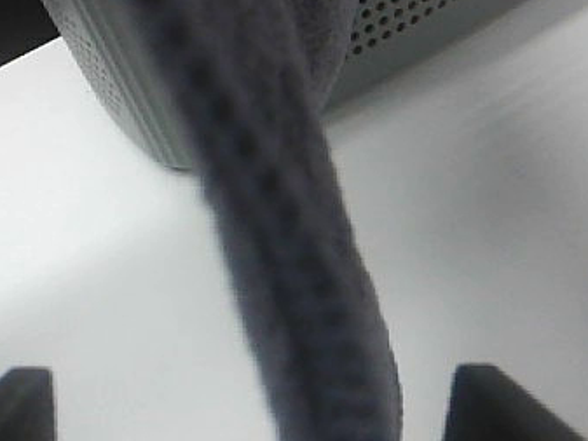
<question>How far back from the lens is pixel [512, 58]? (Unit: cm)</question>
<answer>54.3cm</answer>
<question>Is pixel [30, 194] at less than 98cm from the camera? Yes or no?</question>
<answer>yes</answer>
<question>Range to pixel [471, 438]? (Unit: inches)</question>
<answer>4.3in</answer>
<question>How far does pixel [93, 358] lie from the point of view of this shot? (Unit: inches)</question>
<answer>18.1in</answer>
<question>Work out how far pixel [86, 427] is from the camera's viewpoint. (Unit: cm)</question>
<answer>42.9cm</answer>
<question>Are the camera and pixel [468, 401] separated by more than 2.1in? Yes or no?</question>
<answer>yes</answer>
